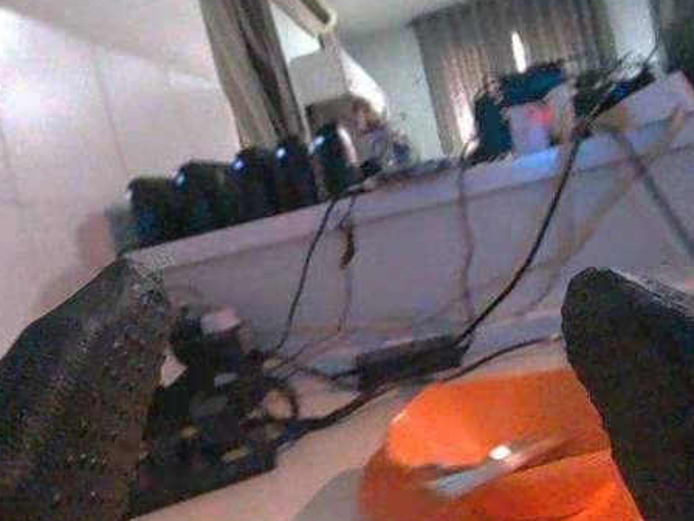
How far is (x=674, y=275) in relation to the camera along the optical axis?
75.7 cm

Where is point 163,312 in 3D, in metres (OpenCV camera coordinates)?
(-0.029, 0.008, 0.099)

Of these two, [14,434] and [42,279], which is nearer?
[14,434]

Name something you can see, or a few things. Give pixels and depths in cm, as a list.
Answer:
- utensil (465, 476): 34.1 cm

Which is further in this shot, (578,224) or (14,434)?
(578,224)

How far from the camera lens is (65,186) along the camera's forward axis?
0.889m

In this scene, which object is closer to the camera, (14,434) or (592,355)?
(14,434)

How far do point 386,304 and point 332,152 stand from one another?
223 mm

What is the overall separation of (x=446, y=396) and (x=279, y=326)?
1.278ft

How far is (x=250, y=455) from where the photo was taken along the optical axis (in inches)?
24.20

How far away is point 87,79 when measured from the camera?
0.998m

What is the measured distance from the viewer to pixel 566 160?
2.422ft

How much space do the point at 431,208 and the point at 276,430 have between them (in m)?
0.331

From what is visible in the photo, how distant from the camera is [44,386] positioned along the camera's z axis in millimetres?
65

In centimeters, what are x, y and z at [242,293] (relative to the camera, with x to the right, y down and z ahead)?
(-15.0, 4.7, 88.6)

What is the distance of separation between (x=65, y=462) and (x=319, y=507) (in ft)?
1.607

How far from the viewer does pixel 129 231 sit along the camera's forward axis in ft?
3.332

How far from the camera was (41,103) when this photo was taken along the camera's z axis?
2.861ft
